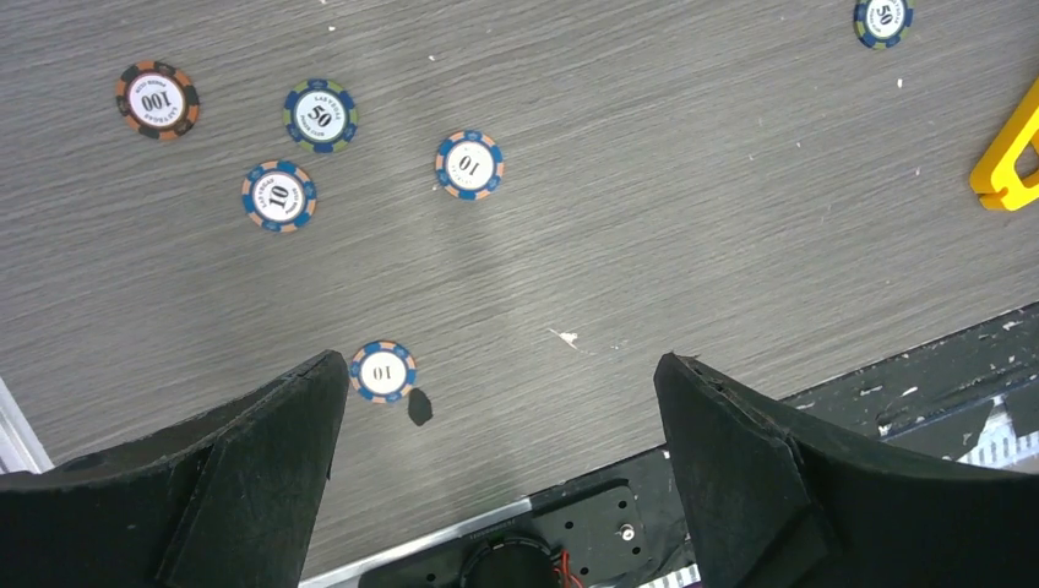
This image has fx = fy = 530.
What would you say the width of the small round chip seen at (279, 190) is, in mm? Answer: 41 mm, roughly.
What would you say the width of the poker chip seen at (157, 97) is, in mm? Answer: 42 mm, roughly.
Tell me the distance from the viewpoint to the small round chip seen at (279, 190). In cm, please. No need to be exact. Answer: Approximately 30 cm.
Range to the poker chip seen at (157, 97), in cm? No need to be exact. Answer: Somewhere near 28 cm.
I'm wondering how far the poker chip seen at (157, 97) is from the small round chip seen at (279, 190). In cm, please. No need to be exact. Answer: Straight line: 8 cm.
